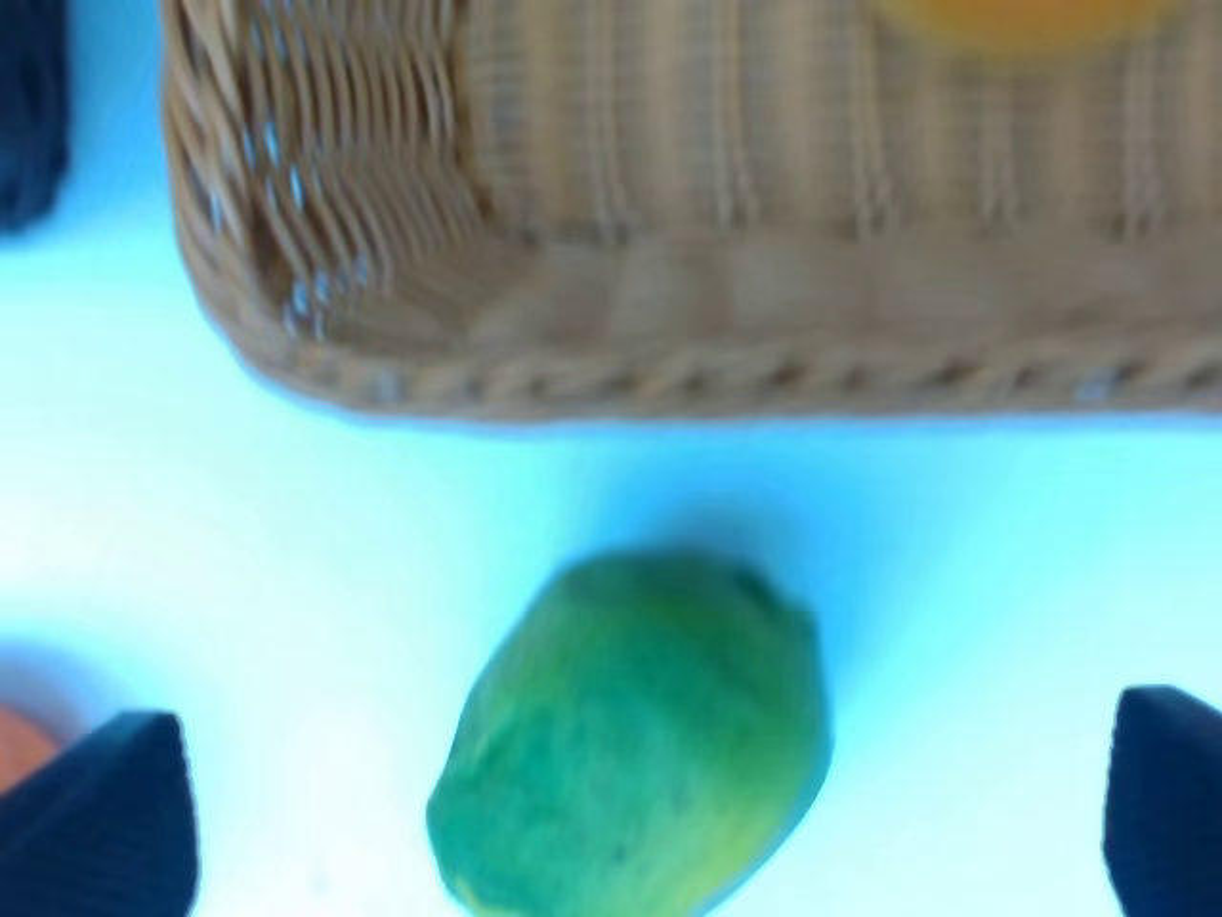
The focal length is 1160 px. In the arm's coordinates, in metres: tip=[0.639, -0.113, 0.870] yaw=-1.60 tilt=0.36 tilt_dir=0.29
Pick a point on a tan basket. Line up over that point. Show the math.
Tan basket: at (669, 365)
Where the gripper would land: (673, 589)
Error right in the image ≈ 0.000 m
Error up in the image ≈ 0.041 m
Image right, in the arm's axes = (cos(yaw), sin(yaw)) = (cos(-1.60), sin(-1.60)) = (-0.029, -1.000)
Image up, in the arm's axes = (-sin(yaw), cos(yaw)) = (1.000, -0.029)
Move = error right * image right + error up * image up = 0.000 * (-0.029, -1.000) + 0.041 * (1.000, -0.029) = (0.041, -0.001) m
Target = tip + move = (0.639, -0.113) + (0.041, -0.001) = (0.680, -0.114) m
Distance to move = sqrt(0.041^2 + (-0.001)^2) = 0.041 m
Lined up before the move (within 0.02 m)? 0.041 >= 0.02, so no
